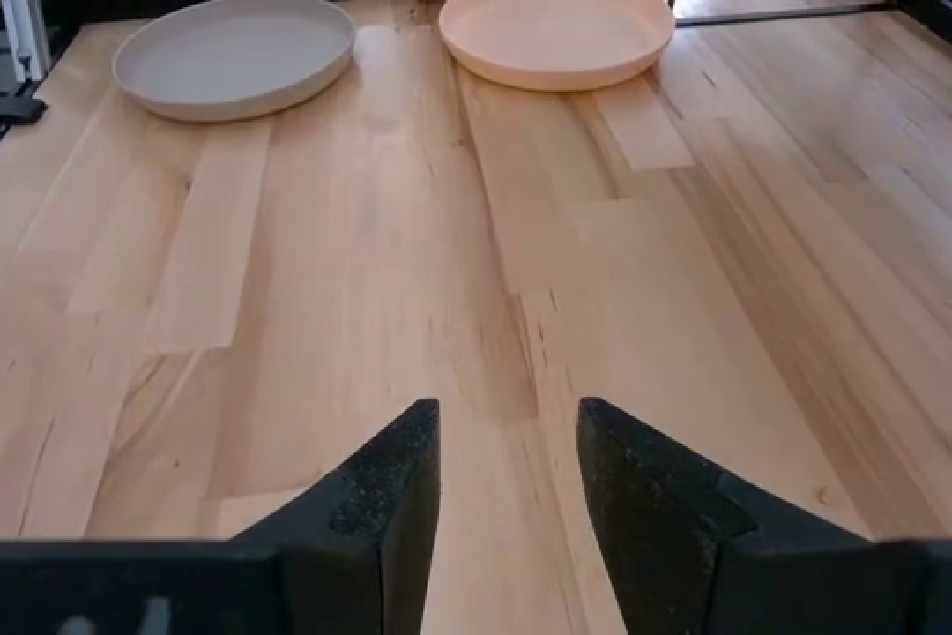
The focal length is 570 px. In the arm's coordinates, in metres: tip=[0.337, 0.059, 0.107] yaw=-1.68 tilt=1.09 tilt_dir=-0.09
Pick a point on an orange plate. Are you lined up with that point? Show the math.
Orange plate: at (538, 44)
Where the gripper would land if lowered straight down: (506, 600)
Offset right in the picture ≈ 0.047 m
Offset up in the picture ≈ 0.414 m
Picture right, in the arm's axes = (cos(yaw), sin(yaw)) = (cos(-1.68), sin(-1.68)) = (-0.109, -0.994)
Picture up, in the arm's axes = (-sin(yaw), cos(yaw)) = (0.994, -0.109)
Move = offset right * picture right + offset up * picture up = 0.047 * (-0.109, -0.994) + 0.414 * (0.994, -0.109) = (0.406, -0.092) m
Goal = tip + move = (0.337, 0.059) + (0.406, -0.092) = (0.743, -0.033) m
Distance to move = sqrt(0.406^2 + (-0.092)^2) = 0.416 m
Lined up (within 0.02 m)? 0.416 >= 0.02, so no
